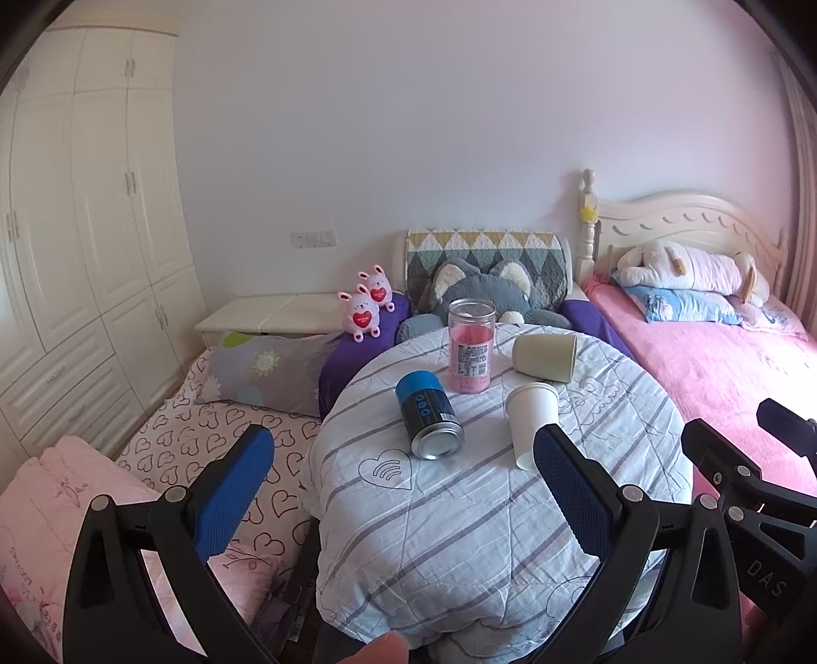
**how far is it the white paper cup at column 531, row 406 to the pink jar at column 472, row 319
Answer in a sentence.**
It comes to 14.7 cm.

**Before I go further, how long is the pink jar? Answer in a sentence.**
It measures roughly 14.4 cm.

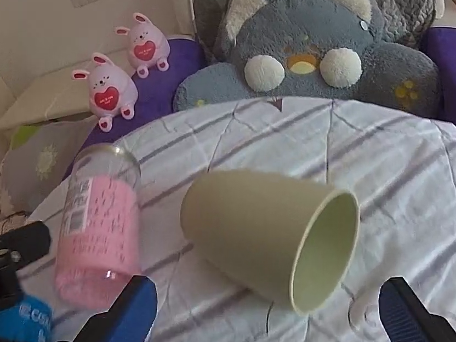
**Before I go further, how long is the sage-green plastic cup? Answer in a sentence.**
It measures roughly 12.0 cm.

